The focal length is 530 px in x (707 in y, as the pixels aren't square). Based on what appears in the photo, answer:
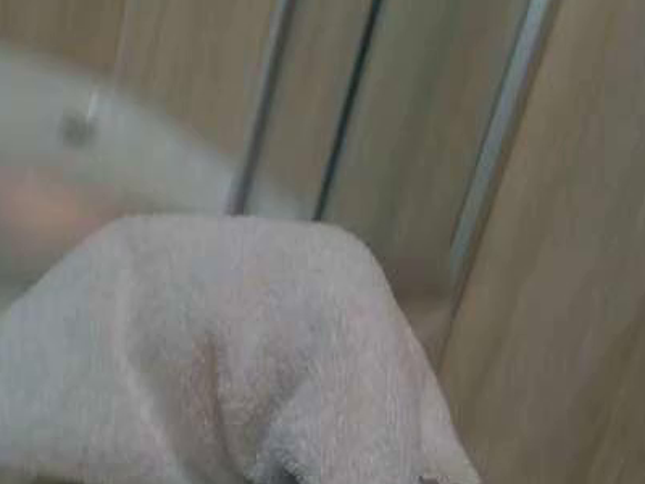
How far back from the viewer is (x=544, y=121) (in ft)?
2.392

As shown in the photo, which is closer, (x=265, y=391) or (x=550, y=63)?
(x=265, y=391)

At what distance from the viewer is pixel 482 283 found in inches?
29.94

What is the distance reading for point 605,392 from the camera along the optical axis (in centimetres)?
68.1

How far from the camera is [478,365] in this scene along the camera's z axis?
0.756m

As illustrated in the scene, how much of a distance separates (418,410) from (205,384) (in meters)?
0.073

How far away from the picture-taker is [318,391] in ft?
0.546

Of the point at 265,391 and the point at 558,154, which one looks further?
the point at 558,154

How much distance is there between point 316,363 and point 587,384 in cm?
64.3

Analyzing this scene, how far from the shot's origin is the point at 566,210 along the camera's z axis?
0.711 m

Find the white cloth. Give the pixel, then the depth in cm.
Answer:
[210,376], 17.6 cm

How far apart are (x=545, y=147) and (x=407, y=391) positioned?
0.635 metres

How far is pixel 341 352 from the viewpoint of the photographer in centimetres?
17.2

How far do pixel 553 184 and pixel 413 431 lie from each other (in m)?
0.633

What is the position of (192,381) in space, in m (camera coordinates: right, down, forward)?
(-0.044, 0.035, 0.174)

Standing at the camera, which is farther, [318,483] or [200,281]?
[200,281]

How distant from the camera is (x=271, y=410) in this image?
0.171m

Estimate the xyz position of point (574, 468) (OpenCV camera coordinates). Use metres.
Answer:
(0.346, 0.233, 0.693)
